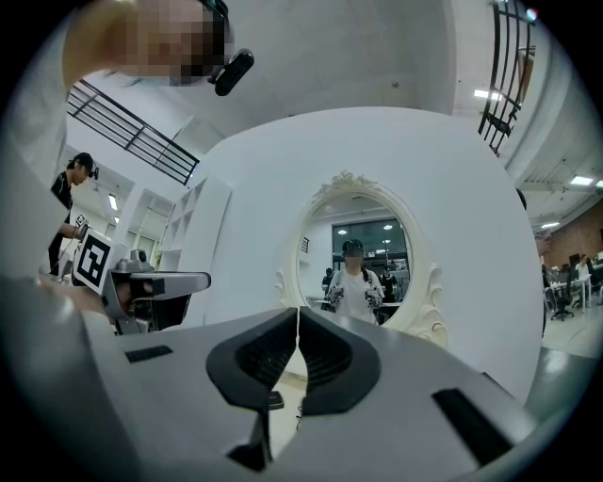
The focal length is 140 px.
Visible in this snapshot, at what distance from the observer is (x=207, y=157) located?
230.7 centimetres

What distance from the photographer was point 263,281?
0.673 metres

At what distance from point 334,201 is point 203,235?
926 millimetres

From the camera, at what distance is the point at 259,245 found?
2.488ft

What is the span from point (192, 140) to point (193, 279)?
5.653 meters

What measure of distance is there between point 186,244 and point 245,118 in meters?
4.682

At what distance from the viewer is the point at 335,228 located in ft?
1.979

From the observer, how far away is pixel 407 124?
1.822 ft

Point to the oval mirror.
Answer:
(355, 259)

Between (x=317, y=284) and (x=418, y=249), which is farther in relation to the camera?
(x=317, y=284)

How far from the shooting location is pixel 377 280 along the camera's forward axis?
46.2 centimetres

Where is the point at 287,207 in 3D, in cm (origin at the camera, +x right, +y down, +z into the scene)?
(-7.8, -16.4, 74.0)

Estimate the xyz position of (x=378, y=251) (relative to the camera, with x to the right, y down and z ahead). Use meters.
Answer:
(0.283, 0.050, 0.494)

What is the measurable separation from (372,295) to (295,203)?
546 mm

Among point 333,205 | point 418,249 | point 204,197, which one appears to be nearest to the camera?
point 418,249

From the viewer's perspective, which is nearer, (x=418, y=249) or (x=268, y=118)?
(x=418, y=249)

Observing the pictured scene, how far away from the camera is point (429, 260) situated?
0.360 meters

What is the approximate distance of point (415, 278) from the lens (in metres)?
0.375
